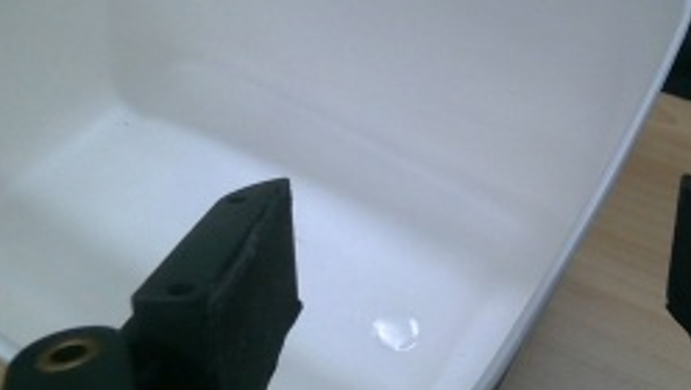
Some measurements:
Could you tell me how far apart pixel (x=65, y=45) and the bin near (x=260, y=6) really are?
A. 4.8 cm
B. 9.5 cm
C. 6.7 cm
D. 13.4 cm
B
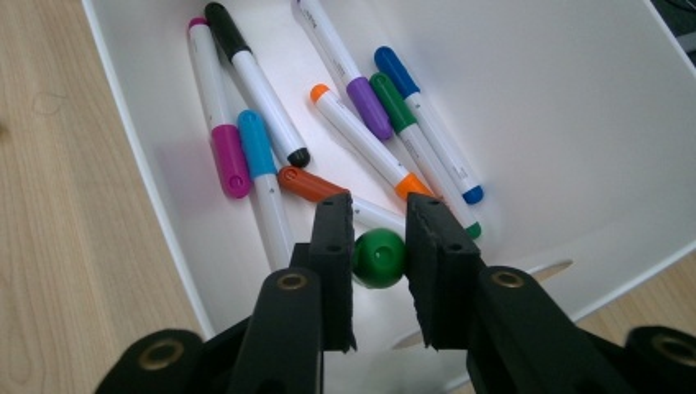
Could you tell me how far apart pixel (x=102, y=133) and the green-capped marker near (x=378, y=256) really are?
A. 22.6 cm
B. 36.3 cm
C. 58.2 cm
A
